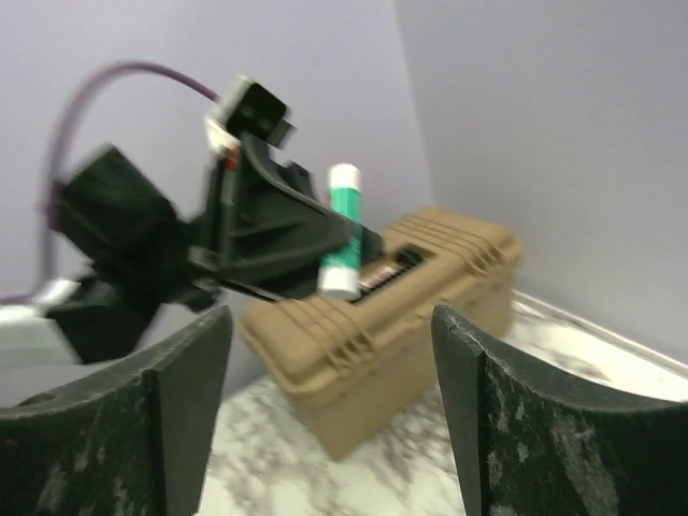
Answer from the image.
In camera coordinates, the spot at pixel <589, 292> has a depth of 73.6 centimetres.
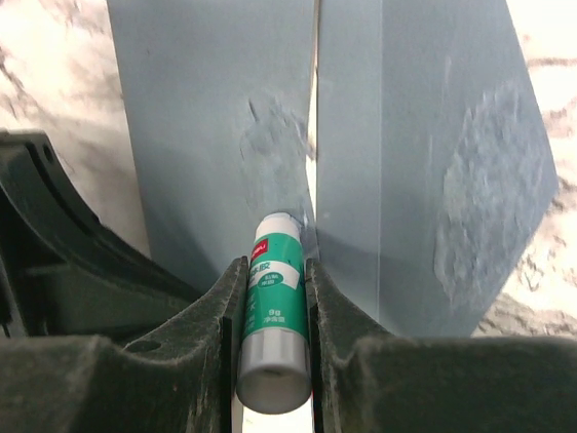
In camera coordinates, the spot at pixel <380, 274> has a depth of 15.8 centimetres.
